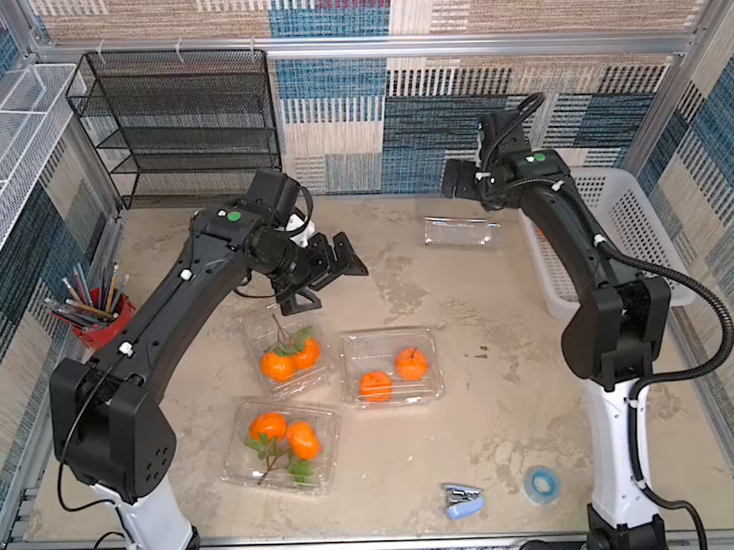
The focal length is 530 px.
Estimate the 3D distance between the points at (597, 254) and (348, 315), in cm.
51.9
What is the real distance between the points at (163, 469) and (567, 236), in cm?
52.1
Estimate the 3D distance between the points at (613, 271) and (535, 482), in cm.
40.7
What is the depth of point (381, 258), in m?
1.123
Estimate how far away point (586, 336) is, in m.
0.603
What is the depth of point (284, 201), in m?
0.679
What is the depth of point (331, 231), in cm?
117.1
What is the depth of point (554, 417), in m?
0.901
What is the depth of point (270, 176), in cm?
66.5
